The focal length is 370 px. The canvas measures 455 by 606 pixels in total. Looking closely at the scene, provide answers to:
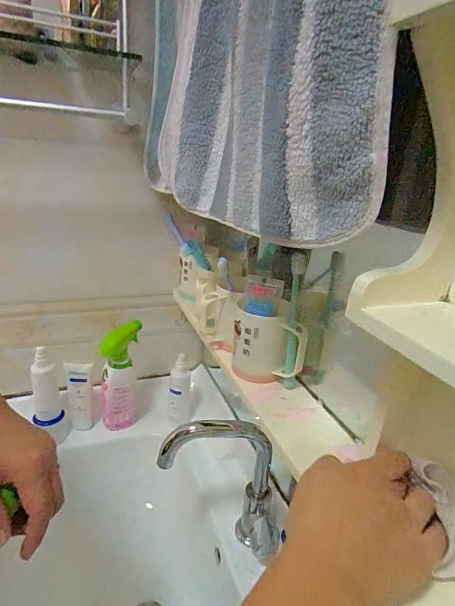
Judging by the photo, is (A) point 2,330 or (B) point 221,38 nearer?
(B) point 221,38

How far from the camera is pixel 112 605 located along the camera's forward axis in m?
0.61

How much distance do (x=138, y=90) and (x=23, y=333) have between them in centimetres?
50.9

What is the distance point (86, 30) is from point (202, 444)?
0.72 m

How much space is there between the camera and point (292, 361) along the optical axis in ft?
1.61

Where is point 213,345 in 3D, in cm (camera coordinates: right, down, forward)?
(-2.2, 6.9, 59.9)

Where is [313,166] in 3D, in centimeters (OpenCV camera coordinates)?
(6.3, -10.0, 27.4)

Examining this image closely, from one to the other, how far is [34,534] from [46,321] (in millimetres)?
508

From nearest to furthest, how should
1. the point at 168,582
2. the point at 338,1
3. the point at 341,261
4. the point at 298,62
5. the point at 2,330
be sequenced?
the point at 338,1
the point at 298,62
the point at 341,261
the point at 168,582
the point at 2,330

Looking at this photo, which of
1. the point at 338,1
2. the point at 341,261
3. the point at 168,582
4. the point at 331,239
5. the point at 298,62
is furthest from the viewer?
the point at 168,582

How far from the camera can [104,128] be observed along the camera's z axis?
69.3 centimetres

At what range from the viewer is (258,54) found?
1.068 feet

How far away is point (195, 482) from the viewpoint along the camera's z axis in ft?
2.39

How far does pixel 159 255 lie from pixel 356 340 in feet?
1.61

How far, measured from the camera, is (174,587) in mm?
627

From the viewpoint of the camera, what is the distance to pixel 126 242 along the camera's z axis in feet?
2.66

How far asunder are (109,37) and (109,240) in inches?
14.59

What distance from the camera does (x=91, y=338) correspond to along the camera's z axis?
31.26 inches

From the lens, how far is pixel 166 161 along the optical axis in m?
0.46

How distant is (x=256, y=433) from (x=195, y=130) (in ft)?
1.32

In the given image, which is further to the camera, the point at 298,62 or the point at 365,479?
the point at 365,479

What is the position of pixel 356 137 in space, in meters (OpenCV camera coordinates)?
(0.088, -0.113, 0.255)

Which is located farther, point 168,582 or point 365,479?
point 168,582
